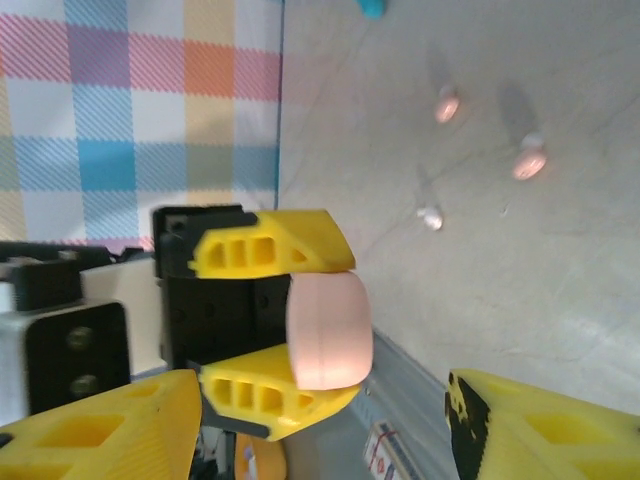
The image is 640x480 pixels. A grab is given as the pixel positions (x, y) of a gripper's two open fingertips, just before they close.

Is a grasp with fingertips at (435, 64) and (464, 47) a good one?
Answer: No

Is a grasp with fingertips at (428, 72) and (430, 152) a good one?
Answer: No

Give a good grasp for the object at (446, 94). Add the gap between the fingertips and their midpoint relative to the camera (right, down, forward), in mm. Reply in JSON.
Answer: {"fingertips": [[449, 59], [452, 146]], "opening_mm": 70, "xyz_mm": [110, -112, 317]}

